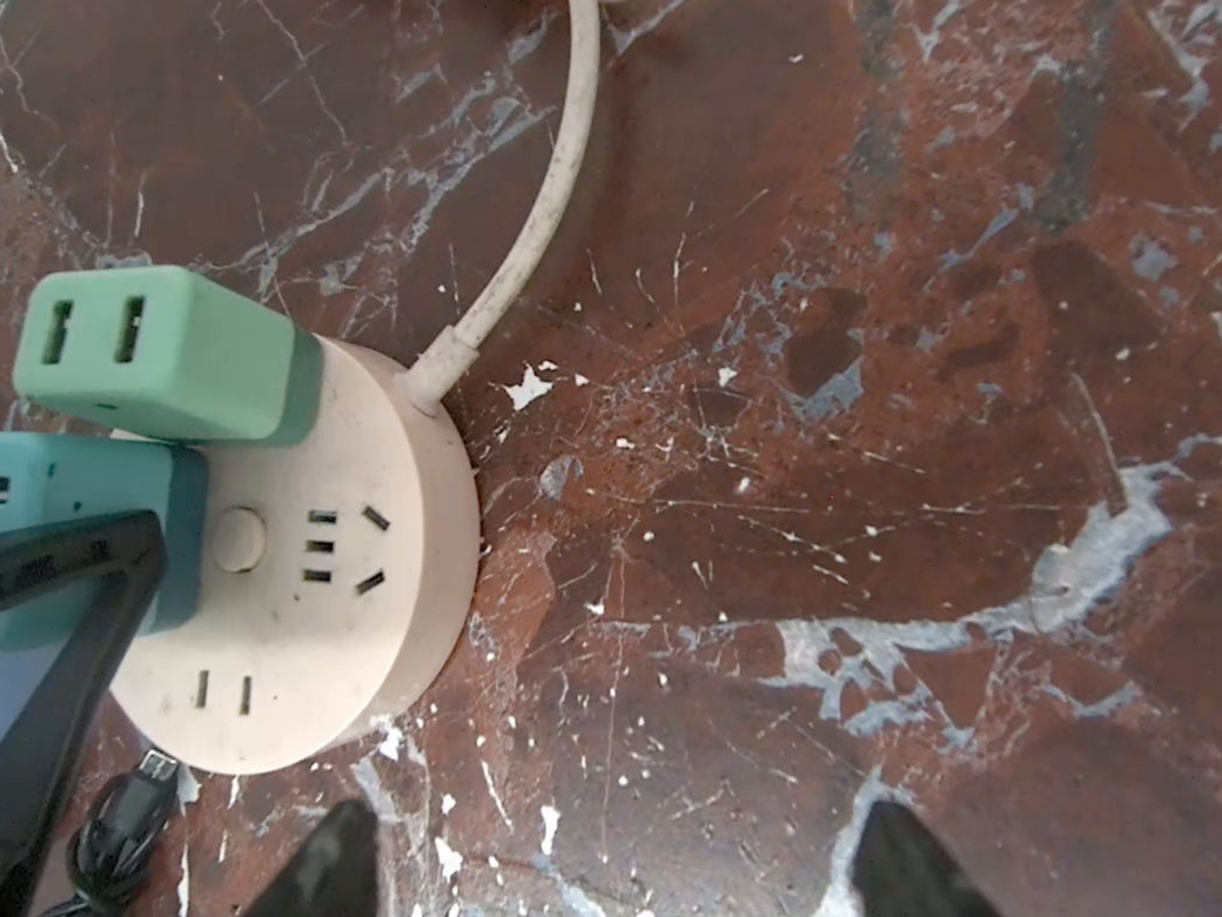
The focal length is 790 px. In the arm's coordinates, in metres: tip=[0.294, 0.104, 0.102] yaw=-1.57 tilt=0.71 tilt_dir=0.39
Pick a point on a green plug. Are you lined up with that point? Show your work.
Green plug: pixel (156, 356)
Where the gripper would land, going straight down: (728, 693)
Offset right in the image ≈ -0.093 m
Offset up in the image ≈ 0.065 m
Image right, in the arm's axes = (cos(yaw), sin(yaw)) = (cos(-1.57), sin(-1.57)) = (0.001, -1.000)
Image up, in the arm's axes = (-sin(yaw), cos(yaw)) = (1.000, 0.001)
Move = offset right · image right + offset up · image up = -0.093 · (0.001, -1.000) + 0.065 · (1.000, 0.001) = (0.065, 0.093) m
Goal = tip + move = (0.294, 0.104) + (0.065, 0.093) = (0.359, 0.197) m
Distance to move = √(0.065² + 0.093²) = 0.113 m
Lined up (within 0.02 m)? 0.113 ≥ 0.02, so no
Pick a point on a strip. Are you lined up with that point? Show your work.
Strip: pixel (338, 650)
Where the gripper would land, going straight down: (728, 693)
Offset right in the image ≈ -0.083 m
Offset up in the image ≈ 0.010 m
Image right, in the arm's axes = (cos(yaw), sin(yaw)) = (cos(-1.57), sin(-1.57)) = (0.001, -1.000)
Image up, in the arm's axes = (-sin(yaw), cos(yaw)) = (1.000, 0.001)
Move = offset right · image right + offset up · image up = -0.083 · (0.001, -1.000) + 0.010 · (1.000, 0.001) = (0.010, 0.083) m
Goal = tip + move = (0.294, 0.104) + (0.010, 0.083) = (0.304, 0.187) m
Distance to move = √(0.010² + 0.083²) = 0.084 m
Lined up (within 0.02 m)? 0.084 ≥ 0.02, so no
